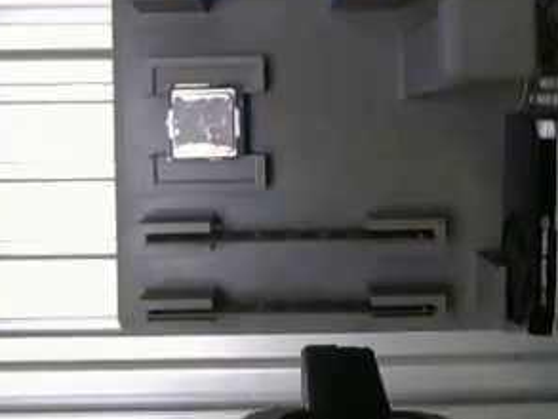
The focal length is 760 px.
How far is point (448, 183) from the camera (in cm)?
36.9
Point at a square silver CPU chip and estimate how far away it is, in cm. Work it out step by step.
Pixel: (202, 115)
Endpoints: (168, 122), (239, 122)
Size in the image = 239 − 168 = 71 px
True size ≈ 3.3 cm
Depth = focal length × true size / size in the image = 760 × 3.3 / 71 = 35.3 cm
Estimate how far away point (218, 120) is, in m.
0.356
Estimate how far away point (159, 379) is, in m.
0.377
